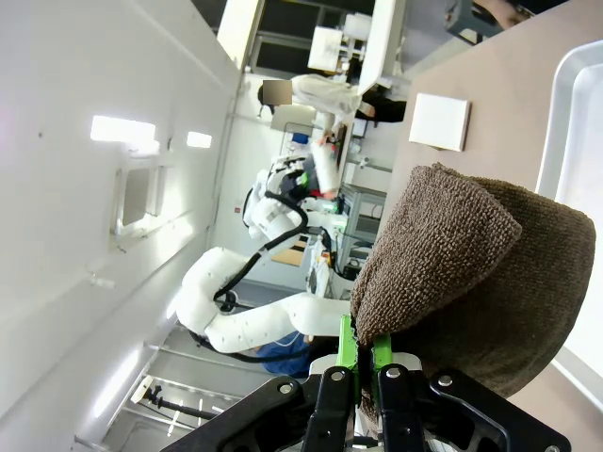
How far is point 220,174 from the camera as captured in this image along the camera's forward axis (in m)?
5.454

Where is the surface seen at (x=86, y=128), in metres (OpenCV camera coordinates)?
(-1.410, -0.722, 1.936)

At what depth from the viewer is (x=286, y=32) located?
5031 mm

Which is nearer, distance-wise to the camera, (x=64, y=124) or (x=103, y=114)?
(x=64, y=124)

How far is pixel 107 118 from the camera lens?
2178 mm

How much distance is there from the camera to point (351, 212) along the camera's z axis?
2.320m

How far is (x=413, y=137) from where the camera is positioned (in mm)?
655

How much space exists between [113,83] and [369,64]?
1803 mm

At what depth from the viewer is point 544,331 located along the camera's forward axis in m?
0.120

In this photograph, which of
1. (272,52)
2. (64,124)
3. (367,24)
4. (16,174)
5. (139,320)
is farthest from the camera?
(272,52)

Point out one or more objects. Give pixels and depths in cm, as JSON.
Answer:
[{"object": "brown cloth", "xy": [463, 273], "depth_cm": 10.4}]

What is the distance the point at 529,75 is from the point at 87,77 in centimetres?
234.3

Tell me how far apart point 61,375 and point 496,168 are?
272.7cm

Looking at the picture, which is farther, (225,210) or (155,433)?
(225,210)

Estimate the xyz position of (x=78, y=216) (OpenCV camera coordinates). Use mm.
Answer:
(-1507, -138, 2057)

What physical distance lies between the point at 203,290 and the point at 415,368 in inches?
36.47

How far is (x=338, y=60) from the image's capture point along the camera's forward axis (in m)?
4.278

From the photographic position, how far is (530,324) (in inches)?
4.77
